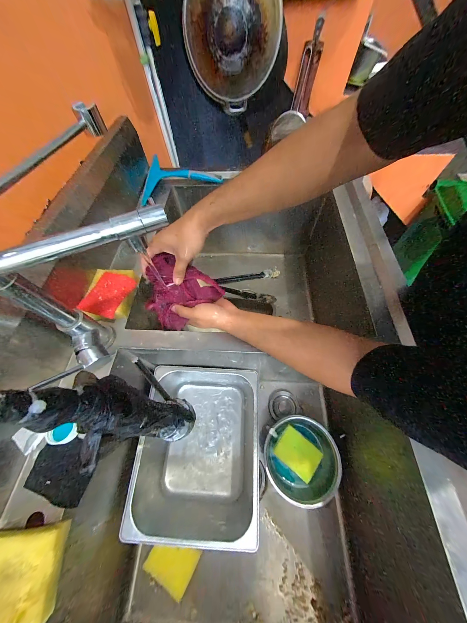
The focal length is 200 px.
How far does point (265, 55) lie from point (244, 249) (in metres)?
0.622

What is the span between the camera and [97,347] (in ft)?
1.086

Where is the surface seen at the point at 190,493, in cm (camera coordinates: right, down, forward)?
(-11.1, 47.0, 50.8)

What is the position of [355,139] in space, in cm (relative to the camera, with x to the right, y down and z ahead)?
(14.9, -21.0, 24.0)

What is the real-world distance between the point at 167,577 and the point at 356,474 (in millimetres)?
472

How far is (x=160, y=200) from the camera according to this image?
24.67 inches

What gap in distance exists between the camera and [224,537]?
37.6cm

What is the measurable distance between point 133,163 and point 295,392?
0.835 m

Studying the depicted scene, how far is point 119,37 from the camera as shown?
1.884 ft

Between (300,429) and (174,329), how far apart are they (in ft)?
1.489

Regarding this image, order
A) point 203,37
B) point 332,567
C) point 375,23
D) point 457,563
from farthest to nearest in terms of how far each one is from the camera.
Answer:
1. point 375,23
2. point 203,37
3. point 332,567
4. point 457,563

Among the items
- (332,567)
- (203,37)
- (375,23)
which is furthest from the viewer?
(375,23)

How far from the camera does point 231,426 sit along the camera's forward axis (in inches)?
22.75

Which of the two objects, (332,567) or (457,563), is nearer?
(457,563)

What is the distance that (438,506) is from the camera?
26.6 centimetres

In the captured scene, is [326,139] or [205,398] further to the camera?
[205,398]

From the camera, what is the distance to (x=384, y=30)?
2.445 ft

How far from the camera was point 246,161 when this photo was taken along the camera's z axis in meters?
1.104

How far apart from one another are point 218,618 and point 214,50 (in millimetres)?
1466

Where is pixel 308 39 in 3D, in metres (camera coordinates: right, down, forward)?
(0.255, -0.922, 0.665)

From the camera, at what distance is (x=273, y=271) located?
81.8 cm

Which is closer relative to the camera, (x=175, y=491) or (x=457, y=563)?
(x=457, y=563)

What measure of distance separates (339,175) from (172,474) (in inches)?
29.16
